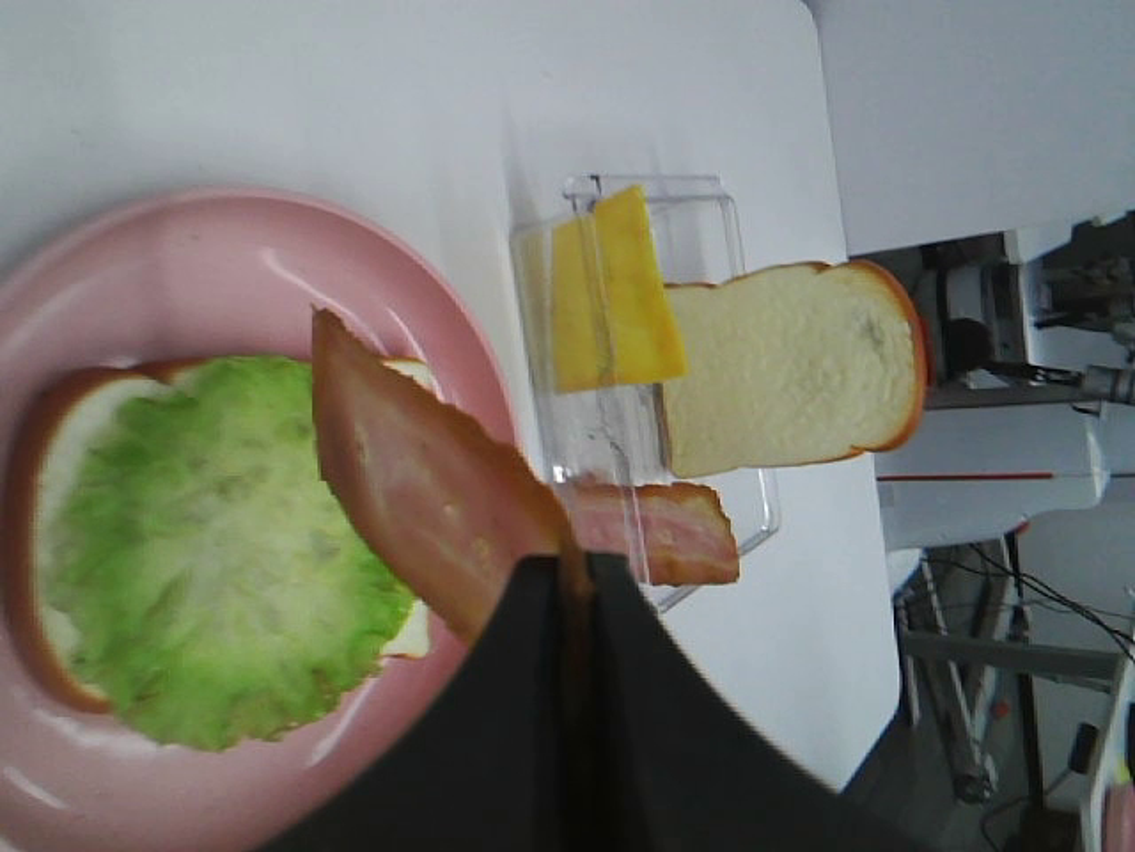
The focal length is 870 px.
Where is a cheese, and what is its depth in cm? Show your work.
Position in the image: (616, 336)
Endpoints: (602, 201), (622, 384)
Span in pixels = sqrt((622 - 602)^2 + (384 - 201)^2) = 184 px
Real span: about 7.7 cm
Distance from the camera = focal length * real span / span in pixels = 870 * 7.7 / 184 = 36.4 cm
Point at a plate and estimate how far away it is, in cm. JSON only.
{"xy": [203, 270], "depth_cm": 27.7}
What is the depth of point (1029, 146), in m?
0.631
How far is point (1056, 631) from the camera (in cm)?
329.8
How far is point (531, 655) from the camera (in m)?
0.089
